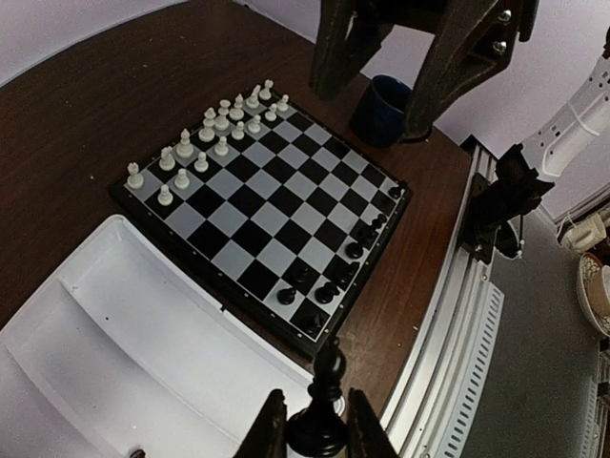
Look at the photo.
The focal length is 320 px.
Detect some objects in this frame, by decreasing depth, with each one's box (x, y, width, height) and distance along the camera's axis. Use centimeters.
dark blue mug: [350, 75, 81, 73], 43.8 cm
white chess piece: [277, 94, 12, 19], 42.4 cm
white chess piece: [258, 79, 16, 21], 42.3 cm
white chess piece: [264, 103, 13, 19], 40.7 cm
white chess piece: [246, 85, 15, 24], 40.2 cm
white chess piece: [247, 114, 14, 20], 38.6 cm
white chess piece: [229, 94, 15, 27], 38.5 cm
white chess piece: [214, 135, 15, 21], 35.3 cm
chessboard: [109, 80, 303, 277], 34.7 cm
white chess piece: [194, 152, 15, 21], 33.5 cm
white chess piece: [176, 129, 17, 29], 33.2 cm
white chess piece: [159, 147, 16, 25], 31.8 cm
white chess piece: [174, 168, 16, 22], 31.6 cm
white chess piece: [157, 184, 16, 22], 30.3 cm
white chess piece: [127, 162, 17, 28], 29.8 cm
white plastic tray: [0, 216, 311, 242], 23.9 cm

